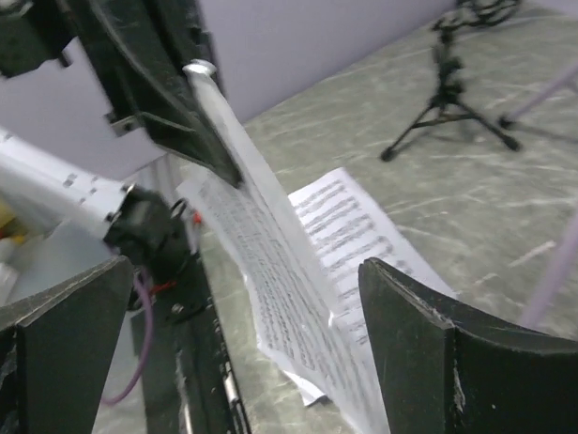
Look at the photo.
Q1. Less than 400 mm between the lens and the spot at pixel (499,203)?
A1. nope

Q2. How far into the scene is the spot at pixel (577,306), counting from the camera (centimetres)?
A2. 41.7 cm

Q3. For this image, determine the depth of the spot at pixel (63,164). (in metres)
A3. 0.484 m

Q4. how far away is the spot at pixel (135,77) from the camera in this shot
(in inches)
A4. 8.7 in

